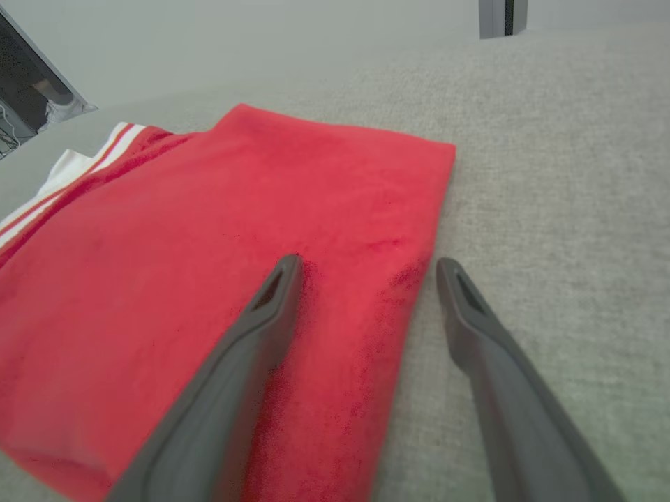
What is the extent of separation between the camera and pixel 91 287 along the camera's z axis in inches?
5.21

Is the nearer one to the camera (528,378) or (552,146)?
(528,378)

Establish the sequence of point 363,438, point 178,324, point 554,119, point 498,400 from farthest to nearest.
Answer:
point 554,119 > point 178,324 > point 363,438 > point 498,400

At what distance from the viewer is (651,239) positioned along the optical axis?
0.297 feet

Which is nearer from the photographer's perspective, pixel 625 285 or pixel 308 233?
pixel 625 285

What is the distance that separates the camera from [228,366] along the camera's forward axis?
0.238ft

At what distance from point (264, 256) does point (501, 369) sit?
8.1 cm

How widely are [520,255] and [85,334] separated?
5.76 inches

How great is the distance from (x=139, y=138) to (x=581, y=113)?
233mm

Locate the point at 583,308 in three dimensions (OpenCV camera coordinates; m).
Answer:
(0.069, 0.016, 0.086)

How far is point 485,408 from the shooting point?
0.219 feet

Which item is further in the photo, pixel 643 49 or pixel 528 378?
pixel 643 49

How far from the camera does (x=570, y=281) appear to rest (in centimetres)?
9.2

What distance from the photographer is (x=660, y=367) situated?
7.2cm

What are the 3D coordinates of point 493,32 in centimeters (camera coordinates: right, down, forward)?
(22.4, -31.4, 45.3)

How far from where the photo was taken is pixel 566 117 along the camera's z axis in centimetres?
13.6

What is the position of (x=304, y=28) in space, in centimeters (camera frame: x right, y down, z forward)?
(-5.0, -36.0, 54.5)

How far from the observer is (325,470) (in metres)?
0.079

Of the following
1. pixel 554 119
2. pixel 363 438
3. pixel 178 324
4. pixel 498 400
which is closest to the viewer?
pixel 498 400

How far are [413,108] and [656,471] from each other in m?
0.173

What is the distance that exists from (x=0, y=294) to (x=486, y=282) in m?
0.192

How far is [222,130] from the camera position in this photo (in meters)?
0.165

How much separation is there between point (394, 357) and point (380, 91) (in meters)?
0.172
